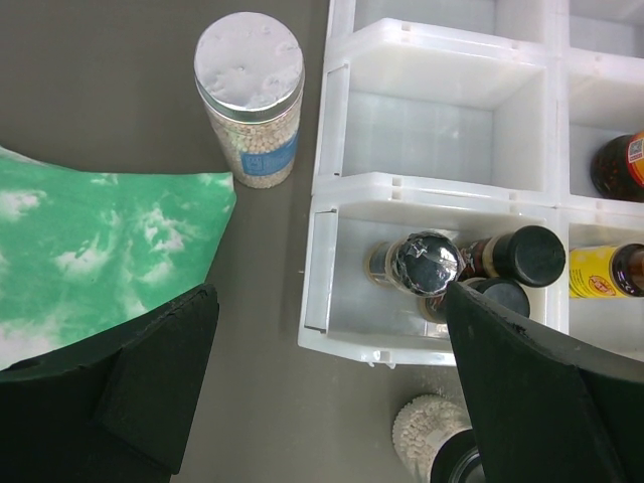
The silver-lidded jar at <249, 60> — left of the gripper or not?
=> yes
how much further does the gripper need to advance to be level with the silver-lidded jar at <249, 60>
(Unit: centimeters)
=> 11.9
Does the TCP fall short of the white tray at <468, 111> after 34 centimetres along its heading?
=> no
Measure the sideways offset of the white tray at <468, 111> from the jaws. (Unit: centimeters)
=> right by 13.2
